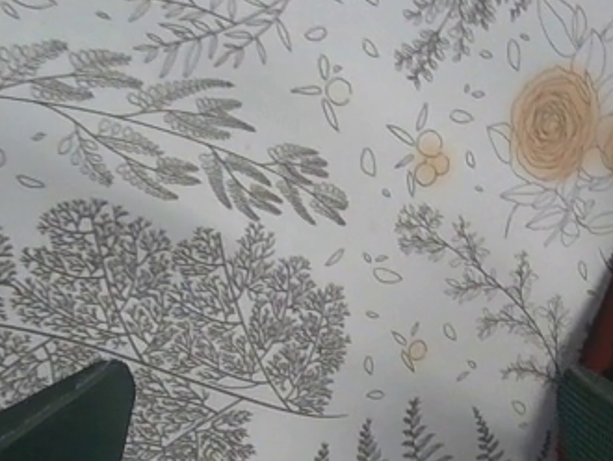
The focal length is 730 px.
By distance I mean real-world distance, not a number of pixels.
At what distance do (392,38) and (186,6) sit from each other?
0.206 feet

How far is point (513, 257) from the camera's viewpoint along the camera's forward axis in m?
0.261

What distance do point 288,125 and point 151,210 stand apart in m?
0.047

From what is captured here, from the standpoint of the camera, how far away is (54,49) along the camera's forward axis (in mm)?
189

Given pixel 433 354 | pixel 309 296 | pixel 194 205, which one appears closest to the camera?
pixel 194 205

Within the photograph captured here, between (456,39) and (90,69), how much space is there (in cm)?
11.1

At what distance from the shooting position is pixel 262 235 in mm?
221

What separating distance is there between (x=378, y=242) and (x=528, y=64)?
0.259 ft

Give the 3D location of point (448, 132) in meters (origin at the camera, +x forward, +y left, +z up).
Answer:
(0.239, -0.047, 0.031)

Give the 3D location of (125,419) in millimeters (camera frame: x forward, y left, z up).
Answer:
(149, 37, -39)

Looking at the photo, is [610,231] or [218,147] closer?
[218,147]

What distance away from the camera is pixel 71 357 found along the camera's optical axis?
207mm

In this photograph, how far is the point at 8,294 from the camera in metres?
0.197

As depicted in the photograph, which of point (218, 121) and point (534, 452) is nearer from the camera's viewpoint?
point (218, 121)

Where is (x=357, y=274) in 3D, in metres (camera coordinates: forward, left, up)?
(0.237, -0.017, -0.014)

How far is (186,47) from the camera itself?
7.92 inches

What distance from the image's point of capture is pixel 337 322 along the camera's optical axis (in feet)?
0.782

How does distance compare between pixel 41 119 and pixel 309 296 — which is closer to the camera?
pixel 41 119

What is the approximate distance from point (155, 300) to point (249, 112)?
2.38 inches

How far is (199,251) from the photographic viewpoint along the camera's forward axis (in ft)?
0.705

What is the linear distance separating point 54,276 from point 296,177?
0.074 m

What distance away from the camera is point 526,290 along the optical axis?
0.267m

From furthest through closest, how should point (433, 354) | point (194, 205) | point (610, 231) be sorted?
point (610, 231) > point (433, 354) > point (194, 205)
